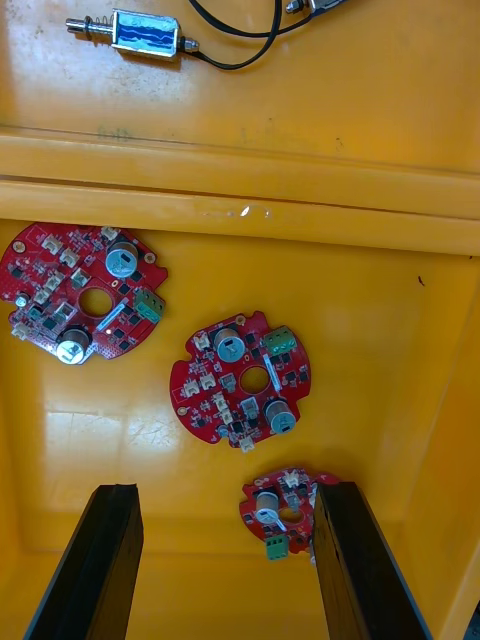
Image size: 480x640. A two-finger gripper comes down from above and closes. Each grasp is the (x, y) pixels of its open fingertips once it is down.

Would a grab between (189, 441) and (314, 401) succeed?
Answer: Yes

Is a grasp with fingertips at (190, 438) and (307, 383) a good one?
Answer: Yes

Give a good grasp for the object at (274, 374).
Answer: [[181, 436], [304, 403]]

